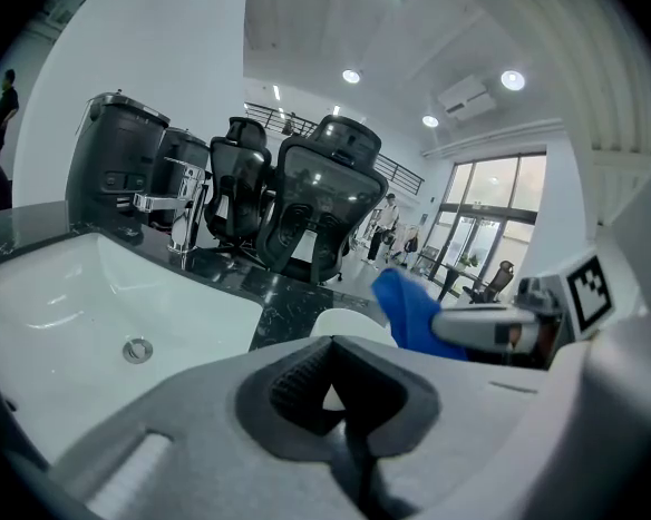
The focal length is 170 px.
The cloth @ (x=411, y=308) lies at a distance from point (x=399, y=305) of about 13 mm.
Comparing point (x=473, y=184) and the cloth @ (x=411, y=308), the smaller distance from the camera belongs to the cloth @ (x=411, y=308).
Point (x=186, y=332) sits 159 mm from the camera.
